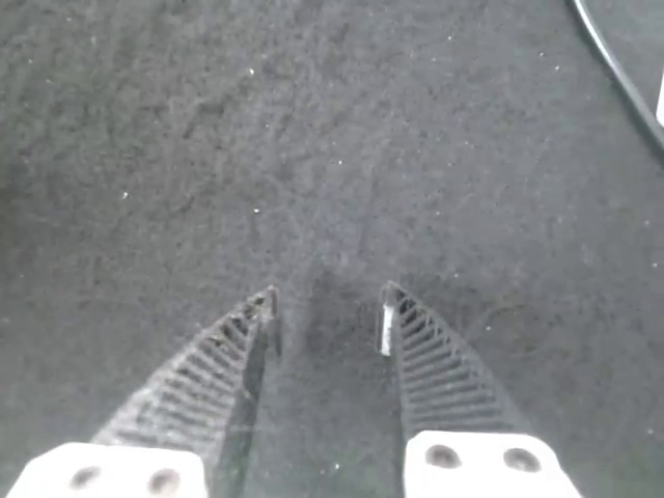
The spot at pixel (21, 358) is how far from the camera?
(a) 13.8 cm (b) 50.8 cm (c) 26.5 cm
a
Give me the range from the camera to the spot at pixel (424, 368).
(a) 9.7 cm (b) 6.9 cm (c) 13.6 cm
a
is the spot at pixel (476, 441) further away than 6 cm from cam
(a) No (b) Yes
b
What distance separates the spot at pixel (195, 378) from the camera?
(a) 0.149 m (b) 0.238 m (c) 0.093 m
c
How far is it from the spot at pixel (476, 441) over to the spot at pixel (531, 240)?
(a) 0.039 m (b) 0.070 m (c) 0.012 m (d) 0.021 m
b
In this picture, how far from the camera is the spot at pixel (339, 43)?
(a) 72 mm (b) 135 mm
b
